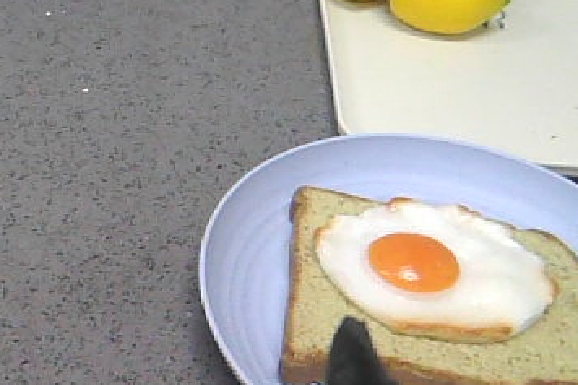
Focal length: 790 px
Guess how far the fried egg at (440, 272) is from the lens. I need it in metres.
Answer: 0.356 m
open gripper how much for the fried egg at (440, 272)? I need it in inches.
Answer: 4.1 in
